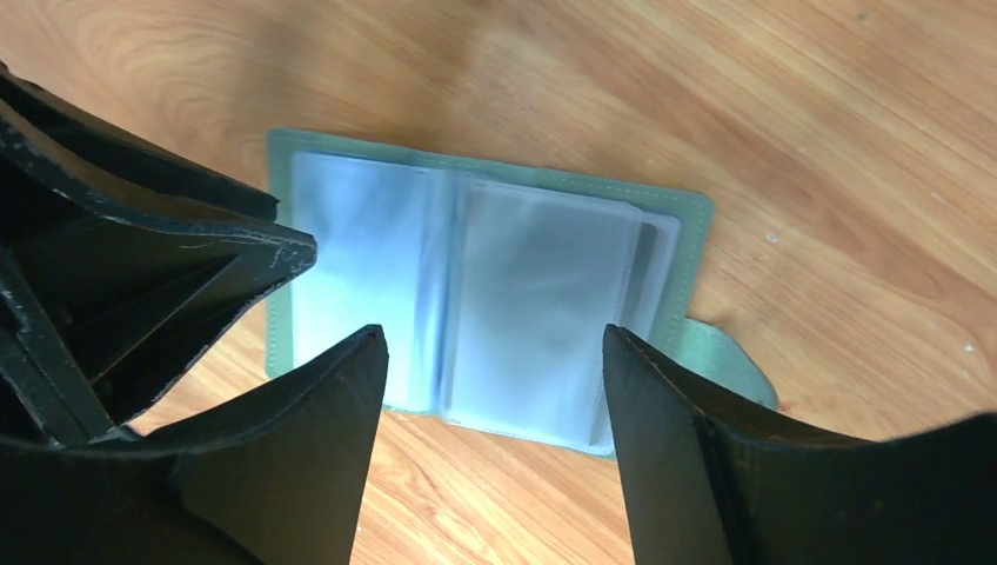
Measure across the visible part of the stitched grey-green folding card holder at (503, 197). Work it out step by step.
True size ≈ 10.0 cm
Opposite edges: (497, 432), (537, 168)
Apparent size = √((537 − 497)² + (432 − 168)²) = 267 px
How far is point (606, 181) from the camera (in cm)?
16.5
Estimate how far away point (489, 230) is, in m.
0.173
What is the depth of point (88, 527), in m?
0.046
